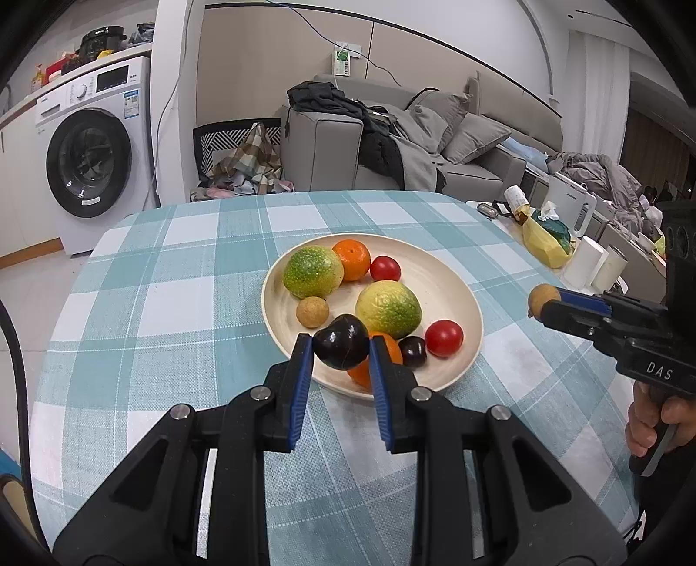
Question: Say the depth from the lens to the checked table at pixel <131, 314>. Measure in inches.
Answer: 7.8 inches

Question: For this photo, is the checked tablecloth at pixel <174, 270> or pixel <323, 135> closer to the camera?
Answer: the checked tablecloth at pixel <174, 270>

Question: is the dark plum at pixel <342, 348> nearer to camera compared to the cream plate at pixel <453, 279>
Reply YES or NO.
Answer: YES

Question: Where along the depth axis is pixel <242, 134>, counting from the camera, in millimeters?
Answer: 1318 millimeters

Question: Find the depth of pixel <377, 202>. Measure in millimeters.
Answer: 454 millimeters

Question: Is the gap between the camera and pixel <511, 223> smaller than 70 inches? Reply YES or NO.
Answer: YES

